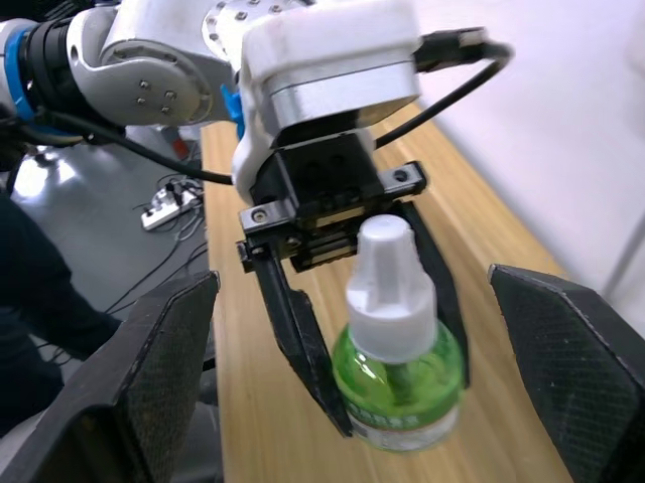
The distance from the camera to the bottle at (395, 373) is 12 cm.
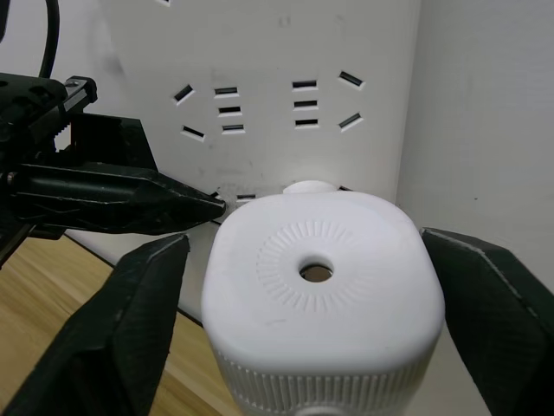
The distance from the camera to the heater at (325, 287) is 8 cm.
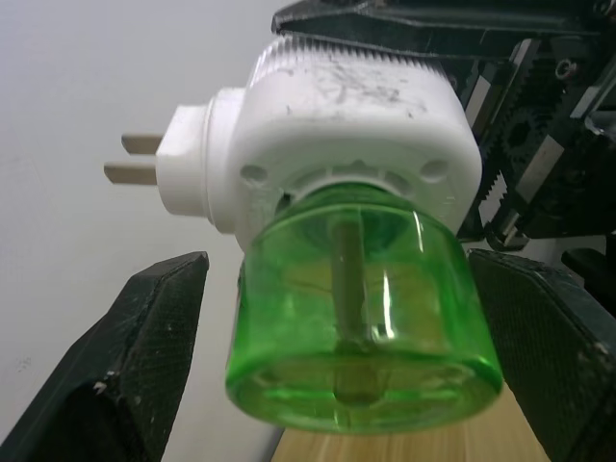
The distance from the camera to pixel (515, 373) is 8 cm.
